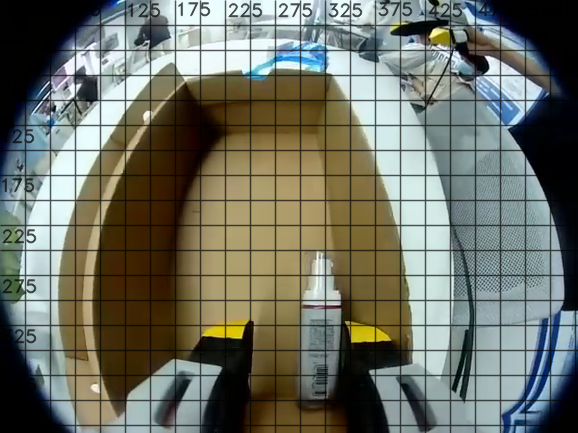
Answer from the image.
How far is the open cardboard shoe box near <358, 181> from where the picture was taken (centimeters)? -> Around 12.0 centimetres.
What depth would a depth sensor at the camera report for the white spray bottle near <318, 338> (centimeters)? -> Close to 9.7 centimetres.
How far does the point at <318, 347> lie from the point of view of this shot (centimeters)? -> Maybe 9.3 centimetres.
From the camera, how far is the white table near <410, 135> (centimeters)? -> Roughly 26.3 centimetres.
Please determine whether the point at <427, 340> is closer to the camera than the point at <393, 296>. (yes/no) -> no
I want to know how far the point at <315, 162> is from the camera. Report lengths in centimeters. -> Somewhere near 20.0 centimetres.
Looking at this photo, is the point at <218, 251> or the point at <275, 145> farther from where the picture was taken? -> The point at <275, 145> lies farther out.
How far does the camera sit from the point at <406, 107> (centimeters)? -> 31.4 centimetres from the camera.
